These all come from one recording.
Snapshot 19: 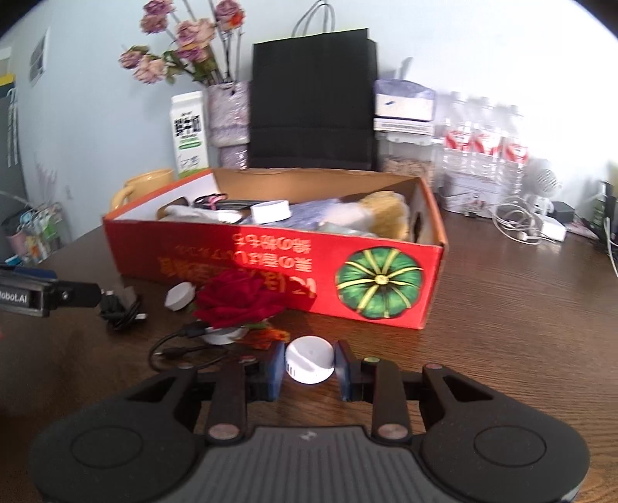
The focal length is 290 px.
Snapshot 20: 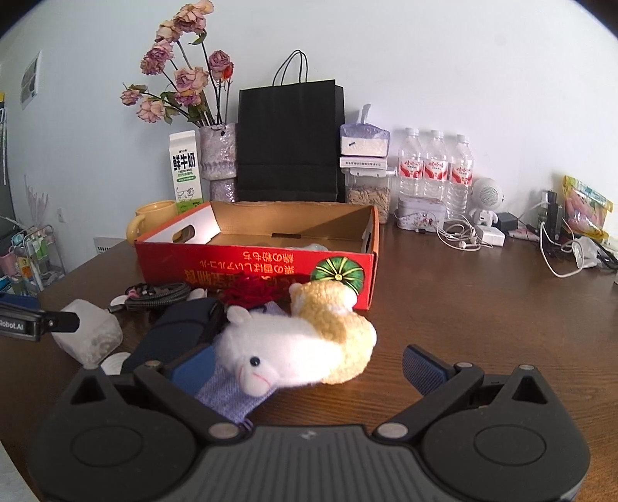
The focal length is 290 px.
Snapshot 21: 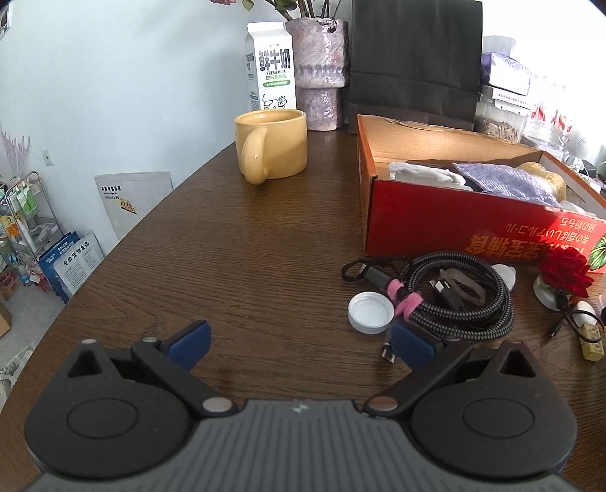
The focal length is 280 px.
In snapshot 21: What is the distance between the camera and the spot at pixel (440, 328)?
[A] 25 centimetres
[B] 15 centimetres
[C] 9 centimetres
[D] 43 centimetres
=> [B]
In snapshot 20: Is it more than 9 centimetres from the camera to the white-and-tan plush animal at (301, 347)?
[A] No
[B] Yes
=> [B]
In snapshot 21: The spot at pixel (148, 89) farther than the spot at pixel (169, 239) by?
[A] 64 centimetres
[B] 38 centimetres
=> [B]
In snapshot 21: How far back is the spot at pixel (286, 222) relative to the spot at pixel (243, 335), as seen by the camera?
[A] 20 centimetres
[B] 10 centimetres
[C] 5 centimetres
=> [B]
